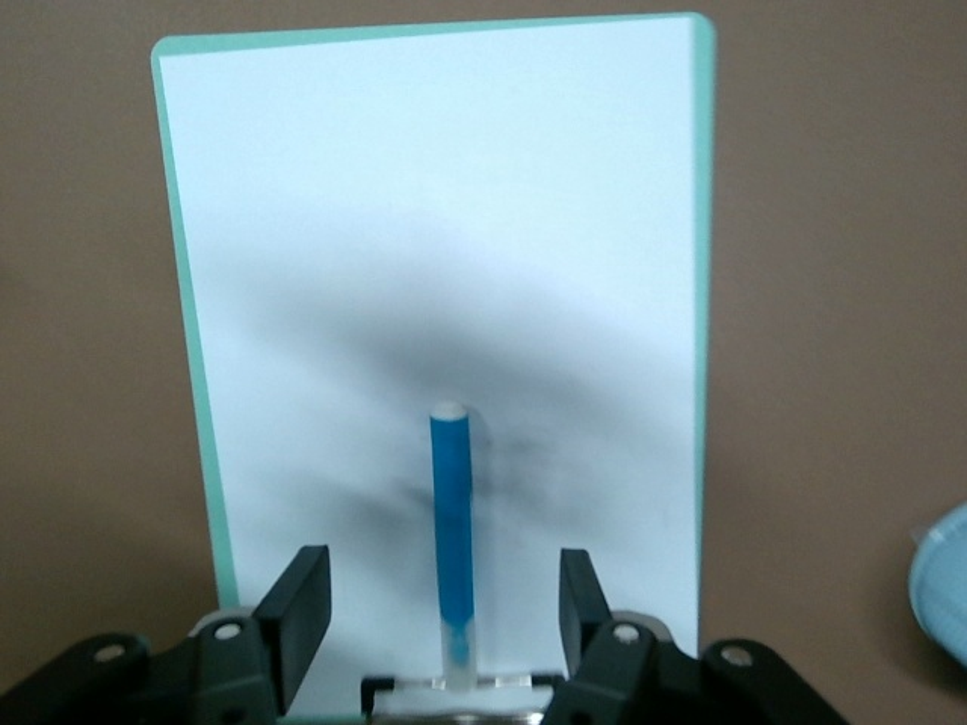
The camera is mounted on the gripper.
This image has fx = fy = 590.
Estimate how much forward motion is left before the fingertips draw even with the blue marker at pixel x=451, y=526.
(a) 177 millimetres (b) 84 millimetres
b

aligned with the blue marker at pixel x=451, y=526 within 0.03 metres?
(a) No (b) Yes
b

